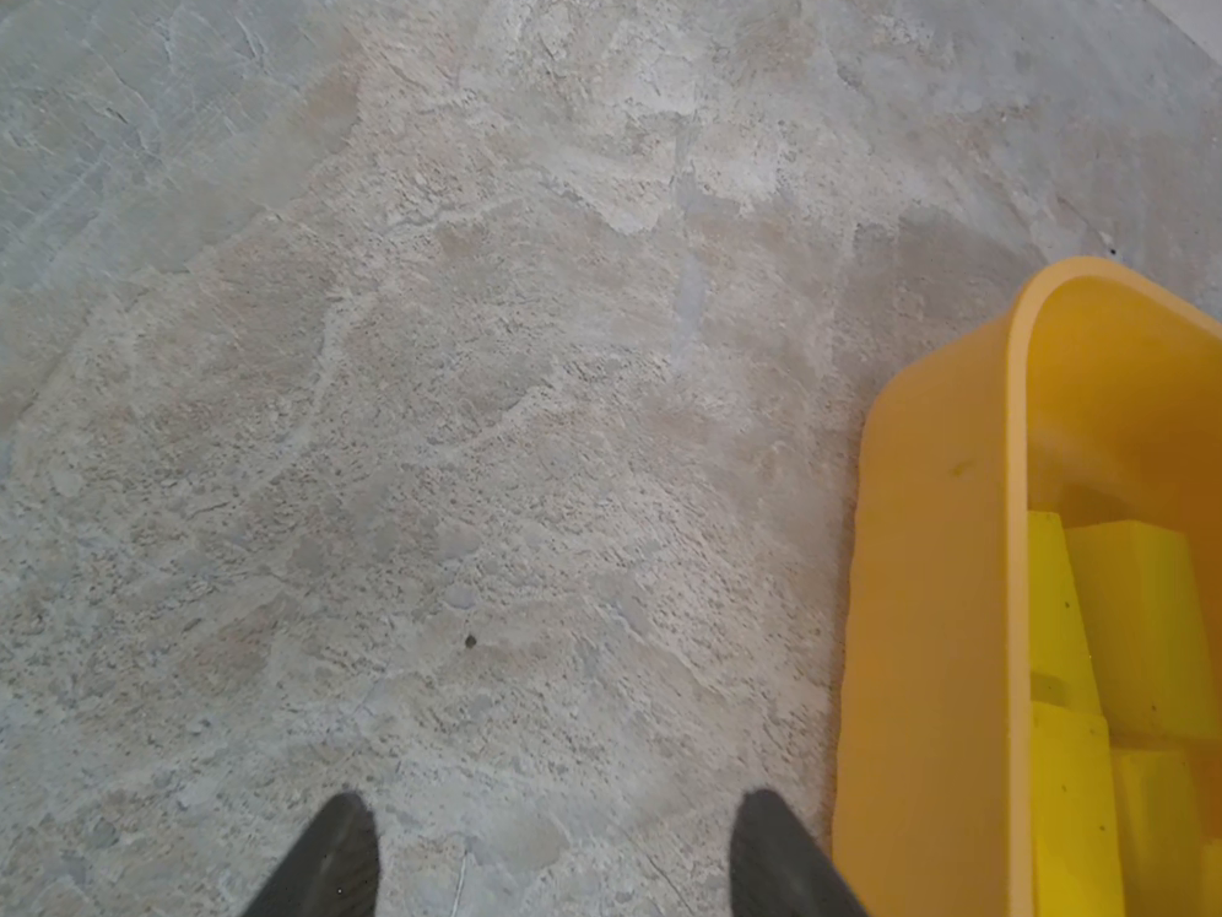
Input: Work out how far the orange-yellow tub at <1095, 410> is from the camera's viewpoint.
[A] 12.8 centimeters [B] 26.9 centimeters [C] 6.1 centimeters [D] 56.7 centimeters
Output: [B]
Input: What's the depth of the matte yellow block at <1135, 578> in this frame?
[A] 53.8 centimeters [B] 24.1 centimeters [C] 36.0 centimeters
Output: [B]
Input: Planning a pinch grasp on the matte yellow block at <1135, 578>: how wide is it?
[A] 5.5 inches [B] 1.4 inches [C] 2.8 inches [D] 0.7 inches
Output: [B]
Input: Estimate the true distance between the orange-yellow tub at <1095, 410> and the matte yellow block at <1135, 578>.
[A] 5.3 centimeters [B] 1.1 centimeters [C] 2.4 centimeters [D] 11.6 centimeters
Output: [A]
